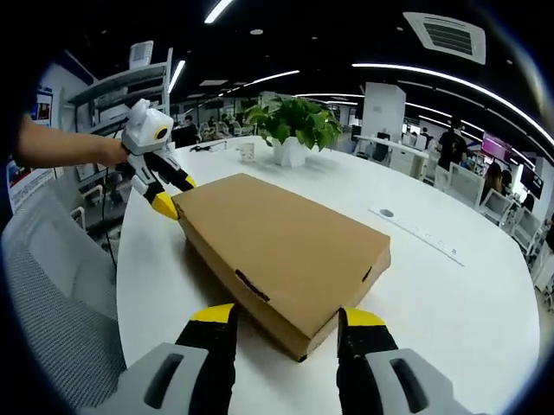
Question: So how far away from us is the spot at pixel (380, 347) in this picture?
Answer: Approx. 5.8 centimetres.

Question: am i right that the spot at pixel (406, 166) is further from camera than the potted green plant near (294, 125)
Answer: Yes.

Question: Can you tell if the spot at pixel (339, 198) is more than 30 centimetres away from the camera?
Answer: Yes.

